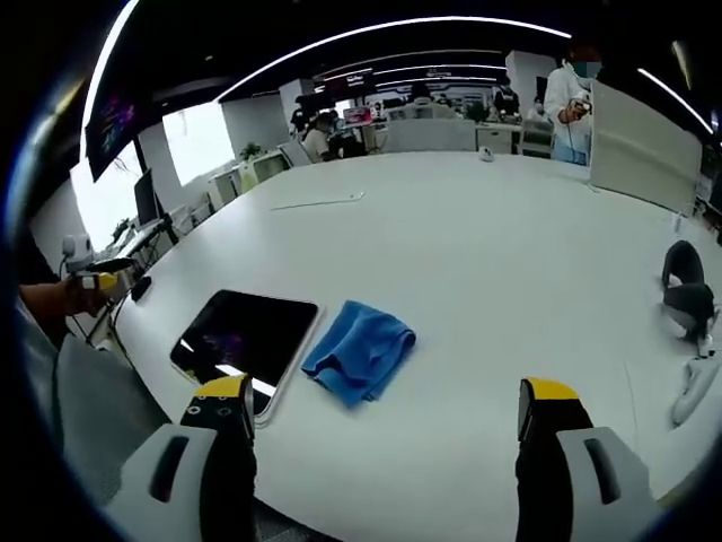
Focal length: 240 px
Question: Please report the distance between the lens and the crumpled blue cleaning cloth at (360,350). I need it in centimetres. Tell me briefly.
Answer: Looking through the camera, the crumpled blue cleaning cloth at (360,350) is about 21.1 cm away.

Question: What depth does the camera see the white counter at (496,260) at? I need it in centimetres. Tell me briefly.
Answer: In camera coordinates, the white counter at (496,260) has a depth of 29.9 cm.

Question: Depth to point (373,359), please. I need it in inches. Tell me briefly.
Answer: Point (373,359) lies at roughly 8.2 in from the camera.

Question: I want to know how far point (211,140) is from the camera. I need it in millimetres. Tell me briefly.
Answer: The distance between the lens and point (211,140) is 3469 mm.

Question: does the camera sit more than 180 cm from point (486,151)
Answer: no

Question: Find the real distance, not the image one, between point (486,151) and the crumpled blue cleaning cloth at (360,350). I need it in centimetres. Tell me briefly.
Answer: Point (486,151) and the crumpled blue cleaning cloth at (360,350) are 87.8 cm apart.

